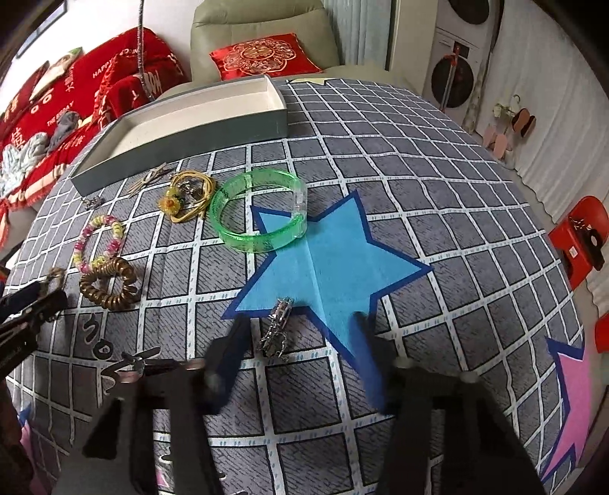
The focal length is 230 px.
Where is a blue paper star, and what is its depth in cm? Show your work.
Position in the image: (335, 272)
Endpoints: (282, 248), (373, 316)
Apparent span = sqrt((373 - 282)^2 + (316 - 248)^2) = 114 px
Real span ≈ 7.3 cm
Depth = focal length * real span / apparent span = 230 * 7.3 / 114 = 14.7 cm
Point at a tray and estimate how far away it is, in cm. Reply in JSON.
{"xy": [206, 129], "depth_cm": 20.3}
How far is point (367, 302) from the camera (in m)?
0.13
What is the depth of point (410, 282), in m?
0.14
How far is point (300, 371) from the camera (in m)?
0.11
